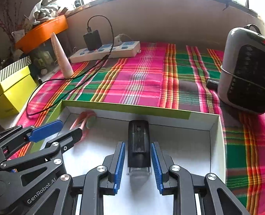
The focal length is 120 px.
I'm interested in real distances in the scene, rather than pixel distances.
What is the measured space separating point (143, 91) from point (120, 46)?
0.672 ft

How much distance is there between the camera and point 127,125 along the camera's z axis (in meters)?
0.17

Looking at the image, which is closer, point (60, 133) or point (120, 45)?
point (60, 133)

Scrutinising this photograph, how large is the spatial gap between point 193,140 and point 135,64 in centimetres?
22.5

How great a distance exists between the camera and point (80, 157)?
148 mm

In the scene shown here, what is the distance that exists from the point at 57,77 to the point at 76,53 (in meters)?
0.12

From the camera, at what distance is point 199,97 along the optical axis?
0.18 m

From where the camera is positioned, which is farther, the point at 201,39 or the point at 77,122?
the point at 201,39

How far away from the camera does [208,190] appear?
0.05 m

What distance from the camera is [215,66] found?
0.25m

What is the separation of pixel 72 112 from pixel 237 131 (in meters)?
0.28

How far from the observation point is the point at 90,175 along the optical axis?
0.07 m

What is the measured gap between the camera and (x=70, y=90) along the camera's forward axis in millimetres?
268

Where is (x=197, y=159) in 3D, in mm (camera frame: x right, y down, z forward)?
(77, 61, 119)

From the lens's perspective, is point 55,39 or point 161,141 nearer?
point 161,141

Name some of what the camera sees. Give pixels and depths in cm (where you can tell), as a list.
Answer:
- pink looped clip (84,117): 17.4 cm
- small heater (252,71)

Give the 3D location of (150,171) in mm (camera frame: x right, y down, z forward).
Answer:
(21, 71, 122)

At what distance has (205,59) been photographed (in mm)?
273
